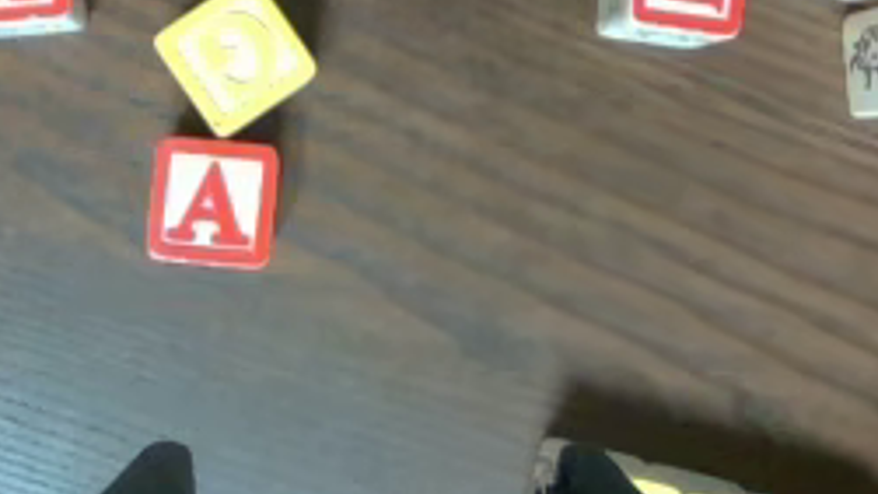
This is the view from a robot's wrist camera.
Planning a pinch grasp on the yellow block seen at (232, 50): how wide is it? Measure in millimeters. No need to be exact. Answer: Around 29mm.
